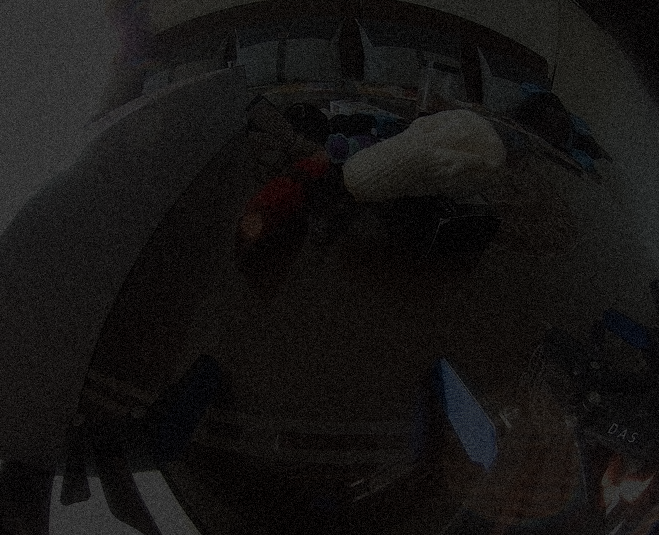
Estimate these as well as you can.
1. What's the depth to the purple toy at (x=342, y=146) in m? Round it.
The depth is 0.16 m.
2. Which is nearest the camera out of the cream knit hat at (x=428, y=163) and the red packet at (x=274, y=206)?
Looks like the cream knit hat.
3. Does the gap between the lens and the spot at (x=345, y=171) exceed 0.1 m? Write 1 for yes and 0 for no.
1
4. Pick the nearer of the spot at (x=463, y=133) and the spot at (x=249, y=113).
The spot at (x=463, y=133) is the nearer one.
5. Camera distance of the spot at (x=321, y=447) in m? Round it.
Approximately 0.09 m.
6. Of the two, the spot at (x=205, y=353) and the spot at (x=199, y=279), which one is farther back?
The spot at (x=199, y=279), I'd say.
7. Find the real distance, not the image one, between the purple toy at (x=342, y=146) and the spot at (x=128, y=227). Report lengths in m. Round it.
They're about 0.17 m apart.
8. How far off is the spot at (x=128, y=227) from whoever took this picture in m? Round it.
Its depth is about 0.14 m.
